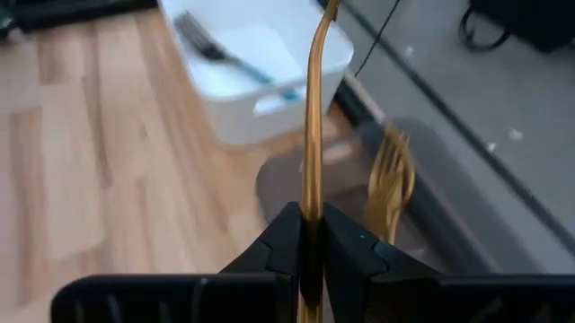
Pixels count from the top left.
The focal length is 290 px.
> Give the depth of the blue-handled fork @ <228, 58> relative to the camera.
348 mm
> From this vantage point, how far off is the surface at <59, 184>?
262 mm
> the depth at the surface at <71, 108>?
307 mm
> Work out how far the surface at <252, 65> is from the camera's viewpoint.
352 mm
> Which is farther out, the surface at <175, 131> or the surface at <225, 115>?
the surface at <175, 131>
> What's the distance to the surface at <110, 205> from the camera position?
254 mm
